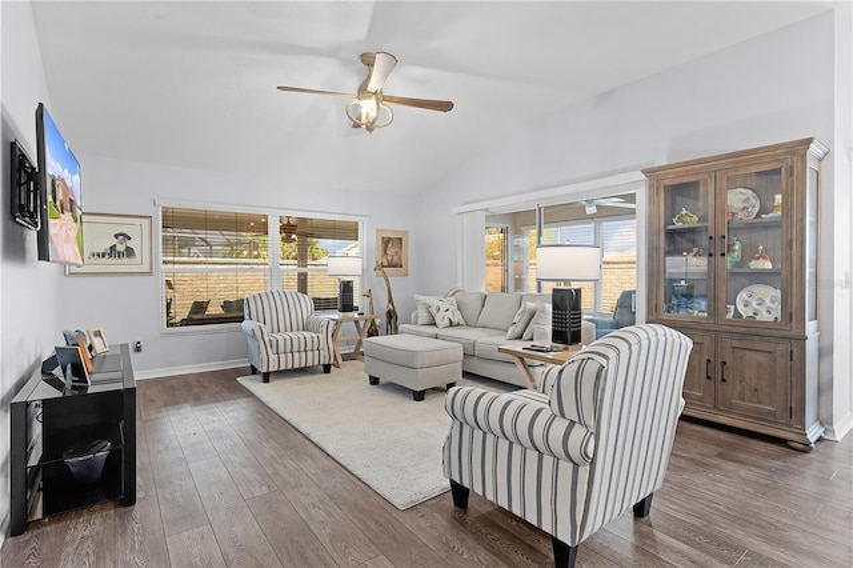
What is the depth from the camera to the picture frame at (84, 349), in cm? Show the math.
Edge pixels: (76, 331), (91, 372)
Physical size across the view ≈ 22.8 cm
Apparent size = √((91 - 76)² + (372 - 331)²) = 44 px
Focal length ≈ 460 px
Depth = focal length · physical size / apparent size = 460 · 22.8 / 44 = 238.4 cm
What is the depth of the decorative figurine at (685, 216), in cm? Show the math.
Edge pixels: (672, 218), (698, 218)
Physical size across the view ≈ 20.5 cm
Apparent size = 698 - 672 = 26 px
Depth = focal length · physical size / apparent size = 460 · 20.5 / 26 = 362.7 cm
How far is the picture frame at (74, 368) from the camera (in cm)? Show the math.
Edge pixels: (67, 346), (80, 385)
Physical size across the view ≈ 21.3 cm
Apparent size = √((80 - 67)² + (385 - 346)²) = 41 px
Depth = focal length · physical size / apparent size = 460 · 21.3 / 41 = 239.0 cm
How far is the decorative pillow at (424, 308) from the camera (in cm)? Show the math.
Edge pixels: (426, 296), (426, 325)
Physical size across the view ≈ 35.8 cm
Apparent size = 325 - 296 = 29 px
Depth = focal length · physical size / apparent size = 460 · 35.8 / 29 = 567.9 cm
